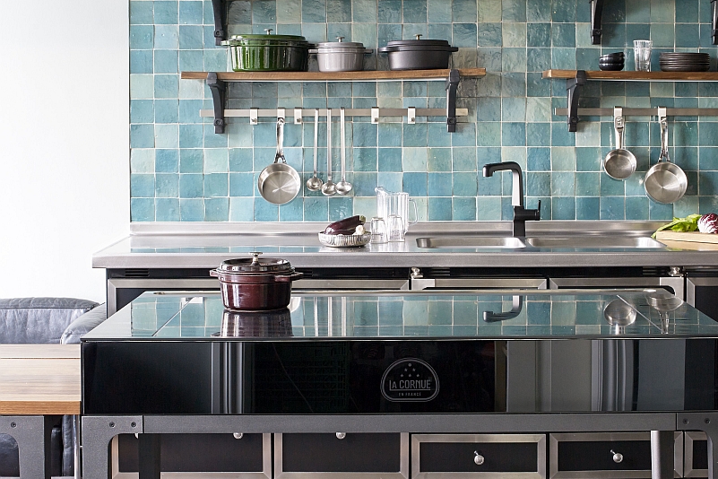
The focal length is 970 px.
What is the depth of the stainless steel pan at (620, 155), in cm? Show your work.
Edge pixels: (622, 107), (608, 174)
True size ~ 29.5 cm
Size in the image = sqrt((622 - 608)**2 + (174 - 107)**2) = 68 px
Distance = focal length * true size / size in the image = 970 * 29.5 / 68 = 420.8 cm
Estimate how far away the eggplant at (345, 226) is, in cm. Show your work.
Edge pixels: (324, 231), (365, 220)
True size ~ 15.8 cm
Size in the image = sqrt((365 - 324)**2 + (231 - 220)**2) = 42 px
Distance = focal length * true size / size in the image = 970 * 15.8 / 42 = 364.9 cm
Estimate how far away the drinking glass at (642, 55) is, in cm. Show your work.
Edge pixels: (642, 39), (642, 71)
True size ~ 13.3 cm
Size in the image = 71 - 39 = 32 px
Distance = focal length * true size / size in the image = 970 * 13.3 / 32 = 403.2 cm
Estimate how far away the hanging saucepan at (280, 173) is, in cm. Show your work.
Edge pixels: (284, 118), (260, 193)
True size ~ 33.8 cm
Size in the image = sqrt((284 - 260)**2 + (193 - 118)**2) = 79 px
Distance = focal length * true size / size in the image = 970 * 33.8 / 79 = 415.0 cm
